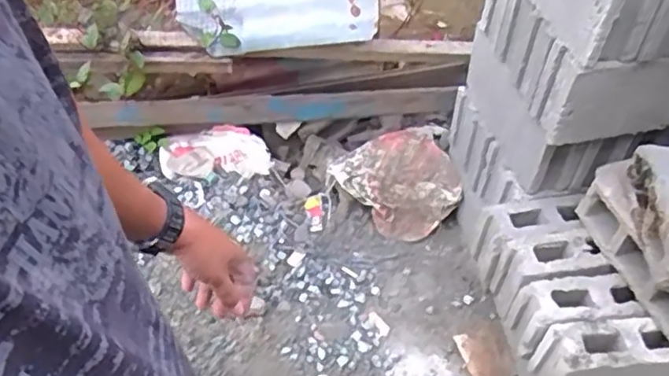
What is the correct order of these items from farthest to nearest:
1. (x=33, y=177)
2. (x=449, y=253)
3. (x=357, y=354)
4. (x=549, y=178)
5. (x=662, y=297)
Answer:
(x=449, y=253)
(x=357, y=354)
(x=549, y=178)
(x=662, y=297)
(x=33, y=177)

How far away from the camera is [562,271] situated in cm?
123.7

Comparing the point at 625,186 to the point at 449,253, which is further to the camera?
the point at 449,253

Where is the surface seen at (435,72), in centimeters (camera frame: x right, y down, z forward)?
(27.9, -31.9, 174.0)

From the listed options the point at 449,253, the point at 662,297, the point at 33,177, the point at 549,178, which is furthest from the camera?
the point at 449,253

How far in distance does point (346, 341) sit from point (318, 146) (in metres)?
0.572

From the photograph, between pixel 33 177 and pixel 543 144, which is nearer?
pixel 33 177

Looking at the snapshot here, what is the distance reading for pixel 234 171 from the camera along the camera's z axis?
5.895 feet

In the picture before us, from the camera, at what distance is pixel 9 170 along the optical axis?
0.238 m

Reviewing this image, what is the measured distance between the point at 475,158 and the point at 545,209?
0.890 feet

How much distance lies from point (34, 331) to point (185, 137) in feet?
5.223

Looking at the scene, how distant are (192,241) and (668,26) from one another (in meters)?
0.841

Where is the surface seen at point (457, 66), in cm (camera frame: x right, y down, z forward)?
(32.9, -32.5, 168.2)

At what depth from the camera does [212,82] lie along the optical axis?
1.705 metres

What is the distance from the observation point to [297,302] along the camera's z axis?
5.154ft

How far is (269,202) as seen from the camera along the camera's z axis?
5.566 ft

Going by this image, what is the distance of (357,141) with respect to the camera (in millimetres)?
1856

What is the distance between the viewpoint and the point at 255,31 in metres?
1.410

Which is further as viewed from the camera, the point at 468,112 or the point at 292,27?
the point at 468,112

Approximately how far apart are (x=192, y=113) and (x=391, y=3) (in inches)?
27.91

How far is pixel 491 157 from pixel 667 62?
0.477 m

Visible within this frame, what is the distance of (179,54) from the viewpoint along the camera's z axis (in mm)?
1441

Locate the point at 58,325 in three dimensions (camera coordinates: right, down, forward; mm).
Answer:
(-114, 57, 261)
